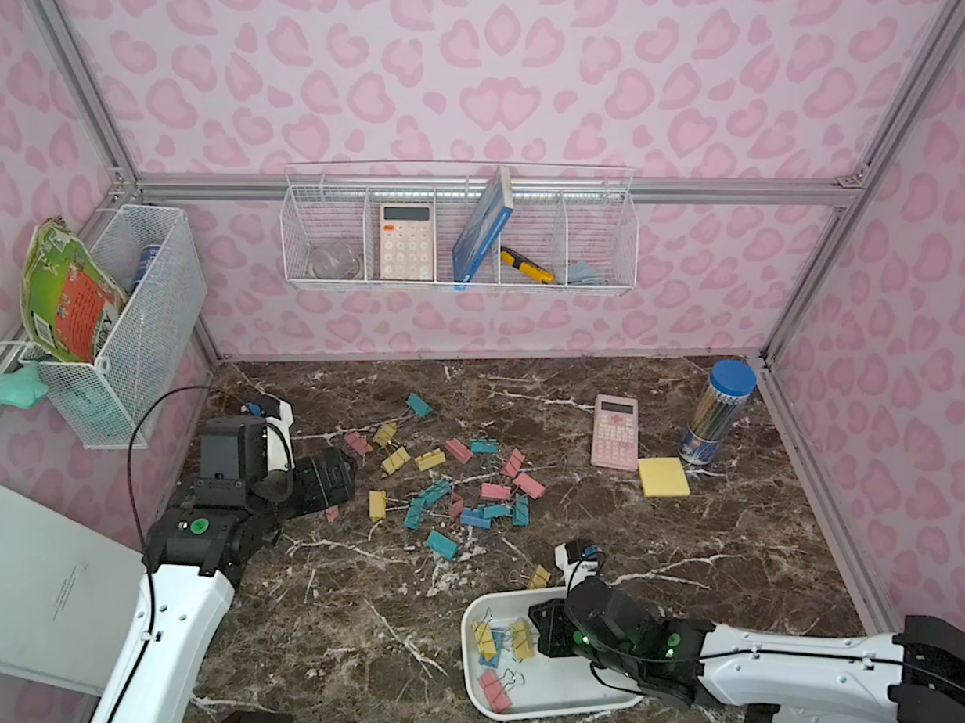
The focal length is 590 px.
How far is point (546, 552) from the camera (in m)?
0.951
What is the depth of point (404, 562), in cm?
94.4
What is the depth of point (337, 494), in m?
0.686
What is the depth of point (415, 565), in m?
0.937
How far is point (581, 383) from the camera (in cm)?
119.0
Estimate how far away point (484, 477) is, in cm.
103.8
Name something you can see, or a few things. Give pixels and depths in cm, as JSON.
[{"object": "blue binder clip", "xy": [498, 637], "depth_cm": 84.3}, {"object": "yellow sticky note pad", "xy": [660, 478], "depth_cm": 103.5}, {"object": "pencil jar blue lid", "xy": [731, 383], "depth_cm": 91.3}, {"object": "pink calculator", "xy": [614, 433], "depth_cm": 108.2}]
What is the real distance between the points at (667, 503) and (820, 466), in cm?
34.4
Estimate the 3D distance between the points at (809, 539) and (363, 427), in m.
0.795
